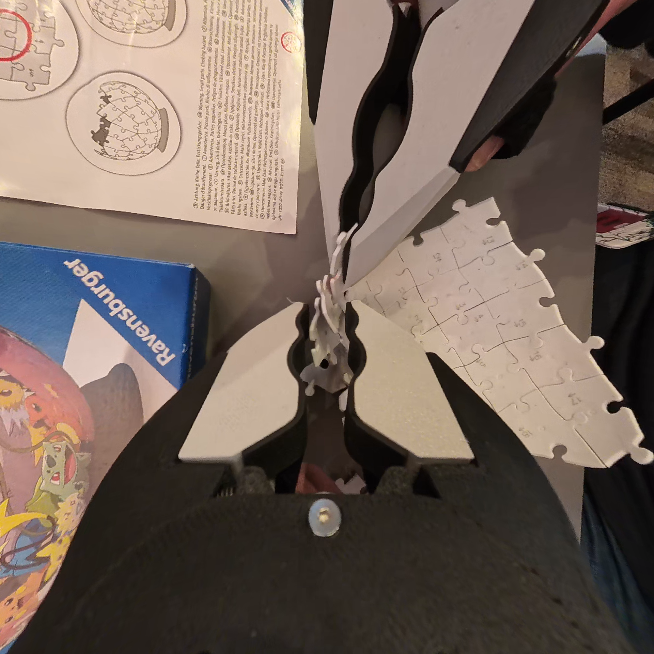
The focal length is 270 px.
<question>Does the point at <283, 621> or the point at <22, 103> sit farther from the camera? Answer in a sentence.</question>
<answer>Of the pair the point at <283, 621> and the point at <22, 103>, the one farther out is the point at <22, 103>.</answer>
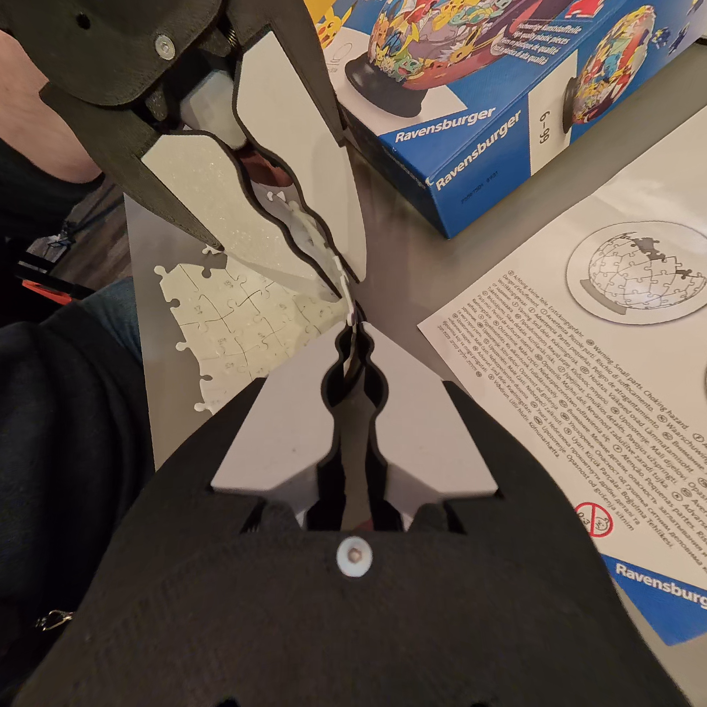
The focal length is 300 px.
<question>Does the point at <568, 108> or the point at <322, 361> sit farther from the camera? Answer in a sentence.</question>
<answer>Of the pair the point at <568, 108> and the point at <322, 361>, the one farther out is the point at <568, 108>.</answer>
